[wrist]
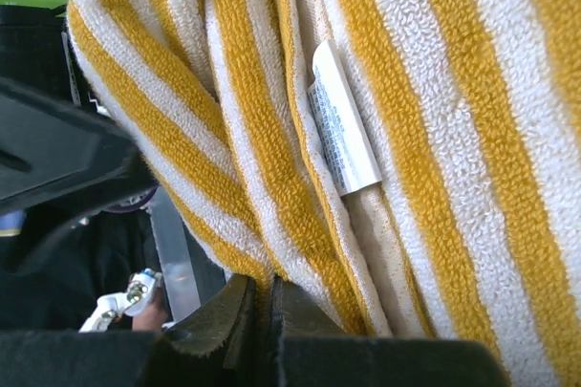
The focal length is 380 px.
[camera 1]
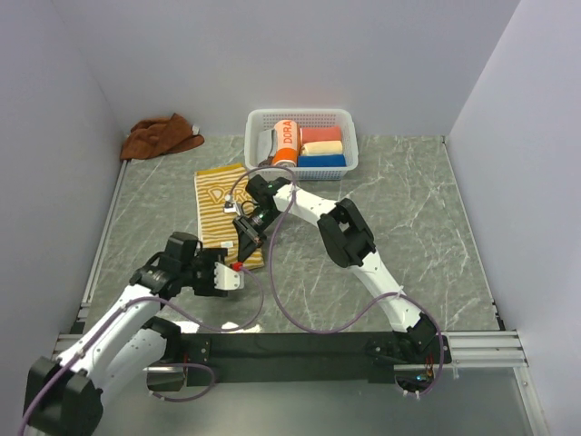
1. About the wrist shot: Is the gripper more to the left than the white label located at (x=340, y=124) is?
yes
